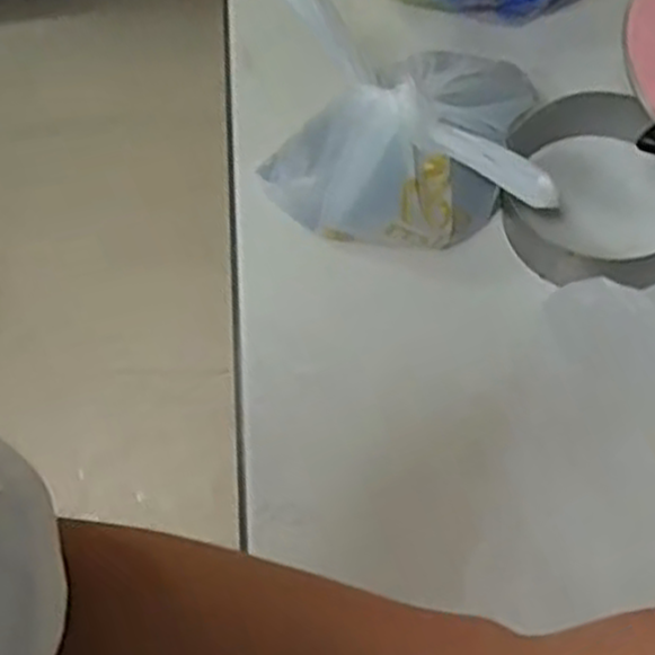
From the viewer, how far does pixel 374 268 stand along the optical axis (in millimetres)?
780

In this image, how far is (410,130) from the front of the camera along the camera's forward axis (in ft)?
2.320

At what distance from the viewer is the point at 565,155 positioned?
2.689ft

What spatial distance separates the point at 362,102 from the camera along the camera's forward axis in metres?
0.705

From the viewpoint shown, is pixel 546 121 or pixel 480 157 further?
pixel 546 121

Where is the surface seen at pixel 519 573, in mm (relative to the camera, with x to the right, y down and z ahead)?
(130, 167, 592)

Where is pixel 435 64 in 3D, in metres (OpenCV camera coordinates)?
(0.093, -0.222, 0.758)

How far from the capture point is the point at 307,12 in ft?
2.346

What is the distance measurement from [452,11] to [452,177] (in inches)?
10.40

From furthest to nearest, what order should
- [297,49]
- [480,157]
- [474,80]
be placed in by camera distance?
[297,49], [474,80], [480,157]

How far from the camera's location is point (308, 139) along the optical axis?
0.808 meters

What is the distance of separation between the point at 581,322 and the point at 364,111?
0.272 meters

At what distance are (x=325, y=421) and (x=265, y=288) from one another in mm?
145

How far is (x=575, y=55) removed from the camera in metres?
0.867

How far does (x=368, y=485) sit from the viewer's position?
671mm

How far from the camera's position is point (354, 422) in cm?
70.5

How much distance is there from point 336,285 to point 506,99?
0.218m

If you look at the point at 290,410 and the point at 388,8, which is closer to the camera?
the point at 290,410

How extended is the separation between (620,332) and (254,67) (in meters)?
0.508

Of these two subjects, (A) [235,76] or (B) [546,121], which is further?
(A) [235,76]

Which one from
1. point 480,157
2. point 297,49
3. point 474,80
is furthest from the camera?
point 297,49

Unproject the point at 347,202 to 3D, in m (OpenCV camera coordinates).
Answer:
(0.019, -0.105, 0.762)

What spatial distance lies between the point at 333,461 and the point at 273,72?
1.270 feet
